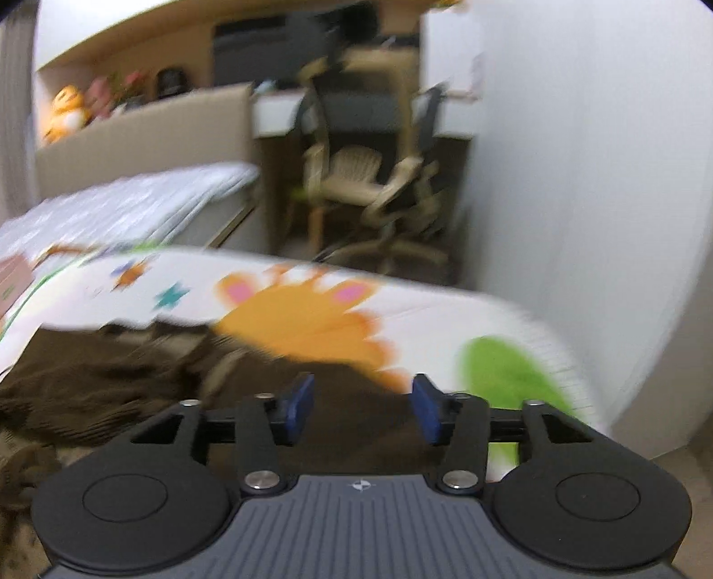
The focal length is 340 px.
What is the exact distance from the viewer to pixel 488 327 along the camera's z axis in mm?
318

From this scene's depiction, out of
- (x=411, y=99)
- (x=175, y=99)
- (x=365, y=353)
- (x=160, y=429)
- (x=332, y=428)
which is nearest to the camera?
(x=160, y=429)

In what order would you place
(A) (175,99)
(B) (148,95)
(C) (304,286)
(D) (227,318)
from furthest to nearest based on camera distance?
1. (B) (148,95)
2. (A) (175,99)
3. (C) (304,286)
4. (D) (227,318)

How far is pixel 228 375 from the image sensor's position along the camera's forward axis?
218 millimetres

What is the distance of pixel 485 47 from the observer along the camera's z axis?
104.3 cm

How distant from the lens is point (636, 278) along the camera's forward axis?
0.459 metres

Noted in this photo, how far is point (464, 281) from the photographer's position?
146.0 centimetres

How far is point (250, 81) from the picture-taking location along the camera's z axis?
1.411 m

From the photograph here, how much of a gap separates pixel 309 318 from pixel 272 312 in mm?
39

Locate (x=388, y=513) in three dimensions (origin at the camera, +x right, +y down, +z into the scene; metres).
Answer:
(0.005, 0.036, 0.046)

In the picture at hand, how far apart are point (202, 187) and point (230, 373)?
86.9cm

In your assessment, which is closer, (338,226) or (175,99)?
(175,99)

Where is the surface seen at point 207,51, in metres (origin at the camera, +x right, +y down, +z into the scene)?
(-0.836, -1.337, 1.410)

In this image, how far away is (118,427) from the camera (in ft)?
0.580

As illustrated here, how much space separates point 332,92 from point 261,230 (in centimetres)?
67.4

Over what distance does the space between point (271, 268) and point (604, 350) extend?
0.646 metres

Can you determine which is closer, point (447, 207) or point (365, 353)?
point (365, 353)

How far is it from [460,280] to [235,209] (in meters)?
0.990

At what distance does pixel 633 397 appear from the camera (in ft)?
1.488

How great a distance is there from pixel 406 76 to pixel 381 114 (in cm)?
39.6

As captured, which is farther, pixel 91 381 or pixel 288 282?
pixel 288 282

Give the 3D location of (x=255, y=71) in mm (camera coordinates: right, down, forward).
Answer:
(-511, -1102, 1395)

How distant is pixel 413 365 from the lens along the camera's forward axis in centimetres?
26.7
